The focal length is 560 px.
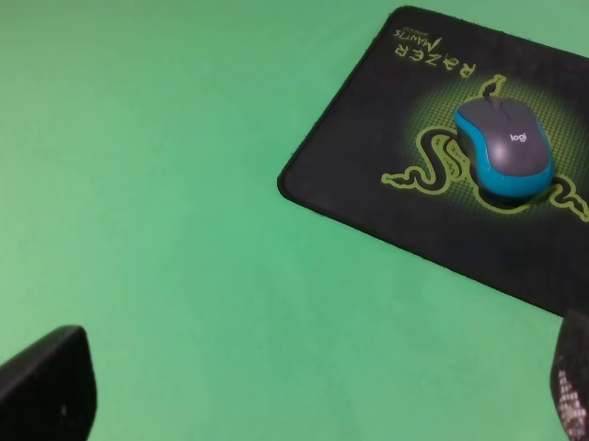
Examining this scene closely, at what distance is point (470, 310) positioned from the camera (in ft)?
1.235

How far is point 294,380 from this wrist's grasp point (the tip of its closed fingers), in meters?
0.242

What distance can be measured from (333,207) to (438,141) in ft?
0.343

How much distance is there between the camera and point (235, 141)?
1.515ft

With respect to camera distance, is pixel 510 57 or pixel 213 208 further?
pixel 510 57

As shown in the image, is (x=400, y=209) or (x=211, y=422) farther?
(x=400, y=209)

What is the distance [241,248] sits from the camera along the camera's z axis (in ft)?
1.335

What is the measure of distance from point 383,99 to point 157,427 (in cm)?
31.0

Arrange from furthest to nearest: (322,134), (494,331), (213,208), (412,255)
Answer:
(322,134) > (213,208) > (412,255) > (494,331)

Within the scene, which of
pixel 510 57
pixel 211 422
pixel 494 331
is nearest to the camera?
pixel 211 422

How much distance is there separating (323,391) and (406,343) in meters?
0.063

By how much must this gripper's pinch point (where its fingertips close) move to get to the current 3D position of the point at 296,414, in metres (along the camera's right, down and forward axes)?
(-0.005, 0.087, 0.220)

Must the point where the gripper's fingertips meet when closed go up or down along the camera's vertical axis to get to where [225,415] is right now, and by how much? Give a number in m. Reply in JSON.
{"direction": "down", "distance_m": 0.088}

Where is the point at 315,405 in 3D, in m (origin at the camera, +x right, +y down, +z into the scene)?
(0.010, 0.113, 0.347)

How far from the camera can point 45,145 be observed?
466 mm

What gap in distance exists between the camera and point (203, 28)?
0.537 metres

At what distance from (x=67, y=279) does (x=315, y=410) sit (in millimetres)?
197

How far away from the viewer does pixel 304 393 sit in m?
0.351

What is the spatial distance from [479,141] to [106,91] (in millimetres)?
319

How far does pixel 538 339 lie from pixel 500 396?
48mm

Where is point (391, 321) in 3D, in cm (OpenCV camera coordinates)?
(6.2, 6.5, 37.4)

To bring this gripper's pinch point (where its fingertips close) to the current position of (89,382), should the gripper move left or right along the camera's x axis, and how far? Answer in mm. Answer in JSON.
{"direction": "left", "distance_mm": 50}

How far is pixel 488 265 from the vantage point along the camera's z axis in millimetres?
391

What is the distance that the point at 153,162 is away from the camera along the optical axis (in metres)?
0.452

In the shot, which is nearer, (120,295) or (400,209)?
(120,295)

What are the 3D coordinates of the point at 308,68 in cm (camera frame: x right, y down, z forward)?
(0.9, -14.0, 50.4)

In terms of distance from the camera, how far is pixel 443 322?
37.3 centimetres
